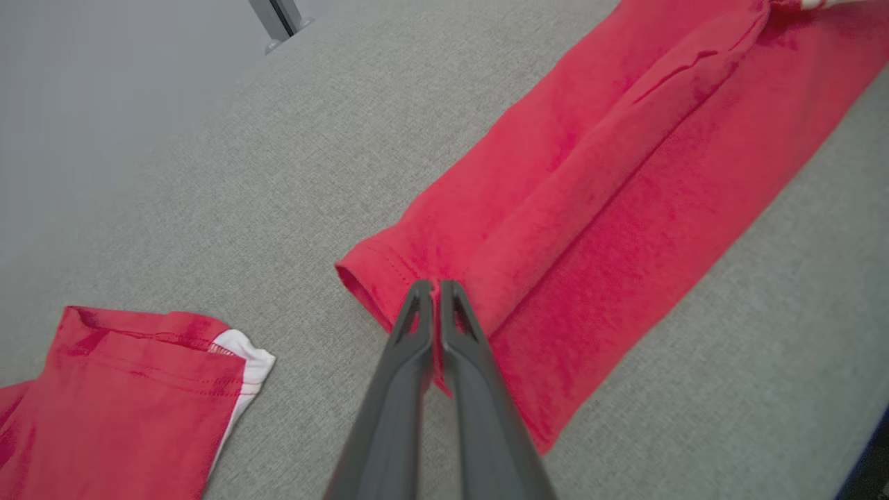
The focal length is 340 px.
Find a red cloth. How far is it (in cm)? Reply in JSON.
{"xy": [585, 214], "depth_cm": 15.0}
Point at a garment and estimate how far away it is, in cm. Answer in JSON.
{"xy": [115, 424], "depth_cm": 15.1}
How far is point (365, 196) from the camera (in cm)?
19.1
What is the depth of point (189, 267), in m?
0.196
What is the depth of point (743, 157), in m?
0.165
